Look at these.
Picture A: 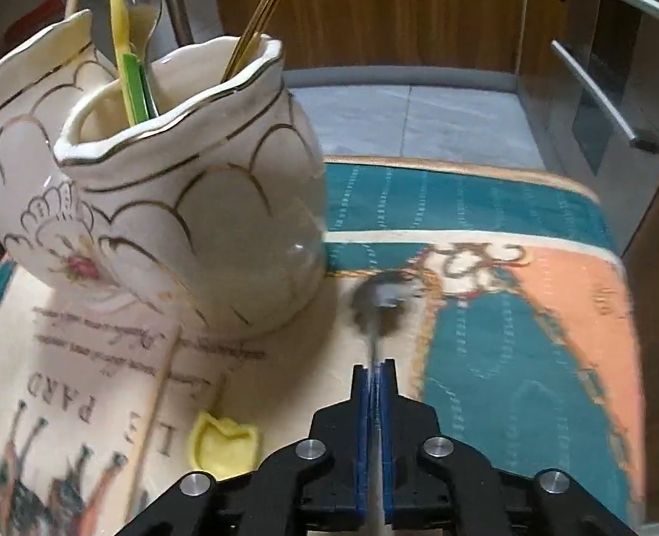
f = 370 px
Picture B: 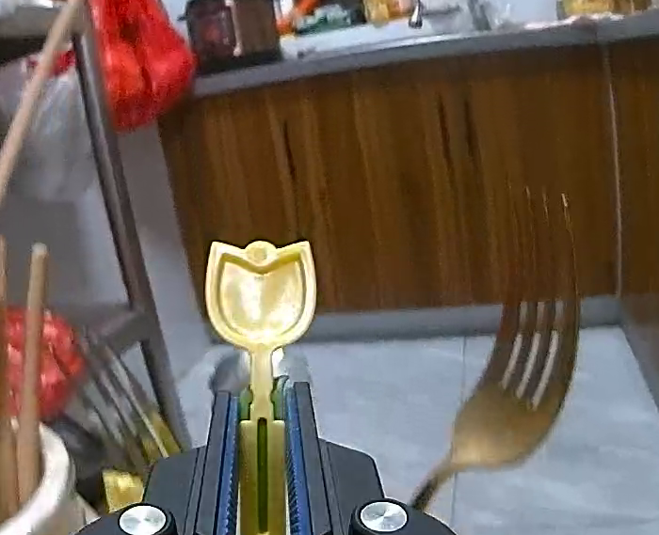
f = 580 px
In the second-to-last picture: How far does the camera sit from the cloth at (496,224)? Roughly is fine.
16 centimetres
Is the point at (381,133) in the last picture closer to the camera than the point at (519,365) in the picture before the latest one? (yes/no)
No
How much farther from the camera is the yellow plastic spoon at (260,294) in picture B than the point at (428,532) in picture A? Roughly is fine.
6 centimetres
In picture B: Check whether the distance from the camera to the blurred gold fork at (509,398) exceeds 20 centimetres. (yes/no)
No
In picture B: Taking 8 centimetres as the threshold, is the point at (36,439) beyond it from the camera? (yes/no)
Yes
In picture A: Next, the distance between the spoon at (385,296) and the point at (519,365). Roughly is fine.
6 centimetres
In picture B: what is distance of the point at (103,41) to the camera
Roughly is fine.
117 centimetres
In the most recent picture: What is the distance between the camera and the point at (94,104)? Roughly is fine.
70 centimetres
